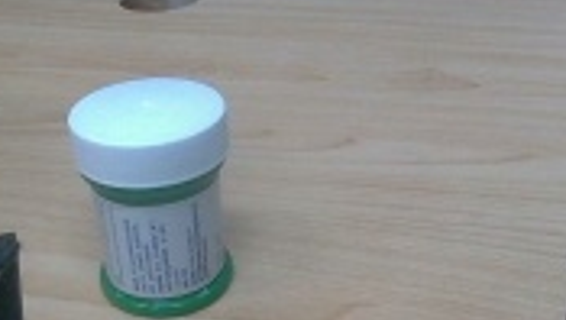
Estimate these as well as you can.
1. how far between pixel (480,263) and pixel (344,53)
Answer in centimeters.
roughly 16.7 centimeters
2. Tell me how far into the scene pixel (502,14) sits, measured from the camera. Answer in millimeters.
roughly 396 millimeters
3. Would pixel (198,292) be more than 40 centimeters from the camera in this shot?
no
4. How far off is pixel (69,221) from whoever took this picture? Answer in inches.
roughly 8.9 inches
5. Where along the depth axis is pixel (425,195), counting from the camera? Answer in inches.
roughly 9.5 inches
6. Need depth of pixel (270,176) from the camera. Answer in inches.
roughly 9.9 inches
